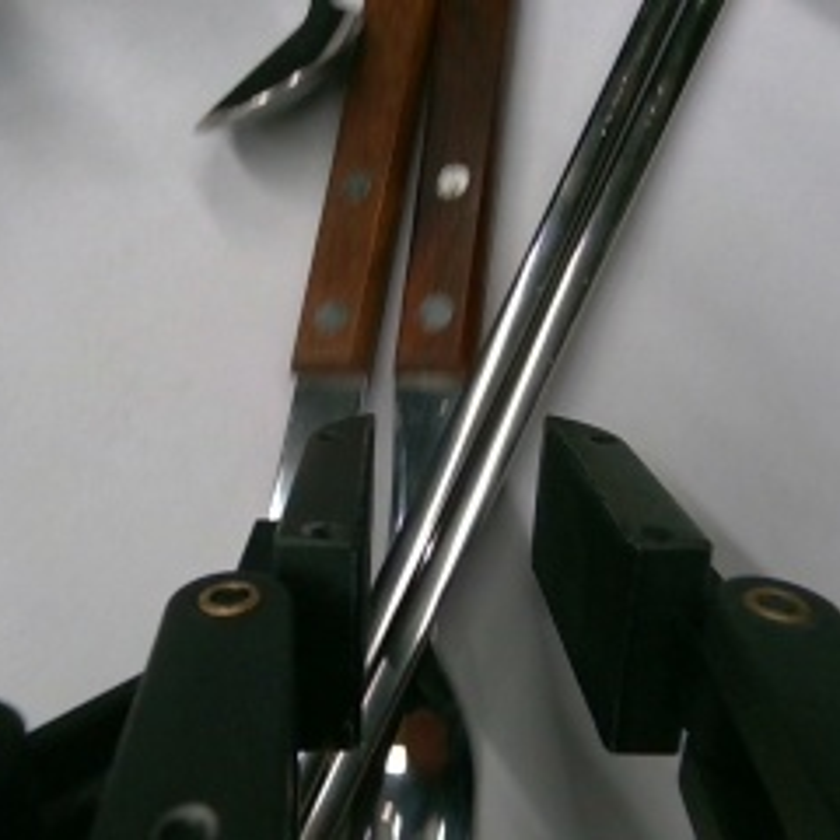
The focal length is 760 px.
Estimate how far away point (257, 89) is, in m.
0.155
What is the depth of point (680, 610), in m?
0.069
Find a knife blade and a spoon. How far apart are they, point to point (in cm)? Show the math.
Knife blade: pixel (369, 166), depth ≈ 14.2 cm
Spoon: pixel (316, 43), depth ≈ 15.6 cm
Difference in the image plane ≈ 3.2 cm
Depth difference = 15.6 − 14.2 = 1.4 cm
Total distance = √(difference in the image plane² + depth difference²) = √(3.2² + 1.4²) = 3.5 cm
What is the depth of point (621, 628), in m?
0.071
